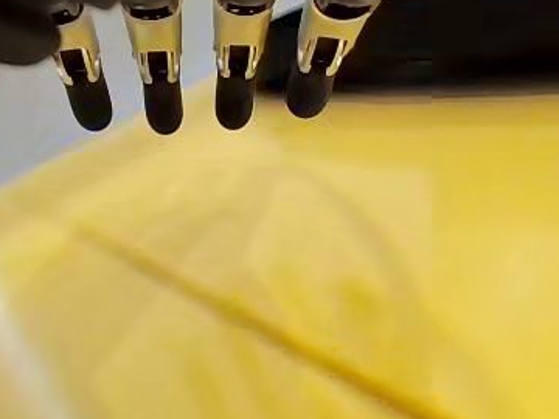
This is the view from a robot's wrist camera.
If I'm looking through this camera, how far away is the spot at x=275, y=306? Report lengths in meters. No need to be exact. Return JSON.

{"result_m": 0.16}

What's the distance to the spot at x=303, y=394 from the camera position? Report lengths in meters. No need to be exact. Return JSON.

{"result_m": 0.13}

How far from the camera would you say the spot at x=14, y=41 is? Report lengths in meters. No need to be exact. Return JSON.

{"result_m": 0.06}

